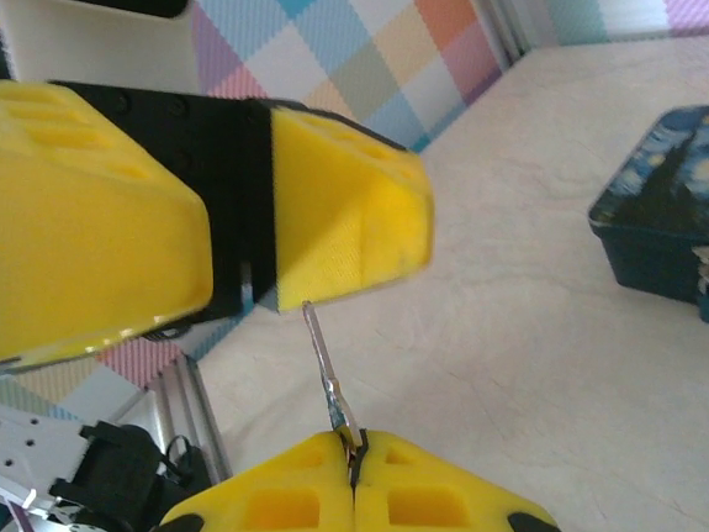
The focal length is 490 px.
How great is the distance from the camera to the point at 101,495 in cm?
37.0

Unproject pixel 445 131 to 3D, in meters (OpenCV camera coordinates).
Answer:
(0.138, -0.203, 0.739)

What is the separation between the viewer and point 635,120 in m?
0.518

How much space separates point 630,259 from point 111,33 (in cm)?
35.6

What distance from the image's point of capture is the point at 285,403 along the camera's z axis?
52.3 centimetres

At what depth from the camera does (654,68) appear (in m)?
0.558

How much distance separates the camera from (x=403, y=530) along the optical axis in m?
0.060

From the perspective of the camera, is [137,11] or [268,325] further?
[268,325]

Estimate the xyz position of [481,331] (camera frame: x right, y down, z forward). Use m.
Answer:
(0.115, 0.060, 0.441)

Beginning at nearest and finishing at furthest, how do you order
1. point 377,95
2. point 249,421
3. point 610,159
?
point 610,159 < point 249,421 < point 377,95

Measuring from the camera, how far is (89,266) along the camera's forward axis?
0.064m

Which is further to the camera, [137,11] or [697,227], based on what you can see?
[697,227]

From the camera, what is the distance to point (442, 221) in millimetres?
590

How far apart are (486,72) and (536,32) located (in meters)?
0.094

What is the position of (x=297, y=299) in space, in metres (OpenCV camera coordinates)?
(-0.016, 0.010, 0.139)

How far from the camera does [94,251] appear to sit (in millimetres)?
64

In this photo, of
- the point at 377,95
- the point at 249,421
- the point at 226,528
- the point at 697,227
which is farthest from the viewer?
the point at 377,95

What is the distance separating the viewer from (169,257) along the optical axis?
0.212 feet

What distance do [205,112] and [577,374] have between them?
0.330 meters

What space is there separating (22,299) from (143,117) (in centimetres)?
7.9

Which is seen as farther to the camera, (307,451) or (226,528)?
(307,451)

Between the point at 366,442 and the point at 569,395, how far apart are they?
0.317m

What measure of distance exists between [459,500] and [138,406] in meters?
0.739
